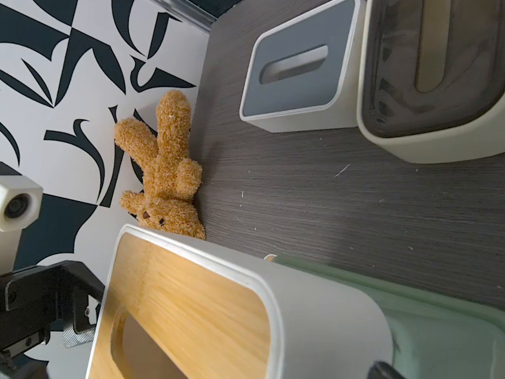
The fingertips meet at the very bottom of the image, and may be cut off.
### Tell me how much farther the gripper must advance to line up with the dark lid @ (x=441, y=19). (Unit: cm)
~23.0 centimetres.

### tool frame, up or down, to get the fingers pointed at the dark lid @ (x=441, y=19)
Up.

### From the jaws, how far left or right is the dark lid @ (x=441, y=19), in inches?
7.2 inches to the right.

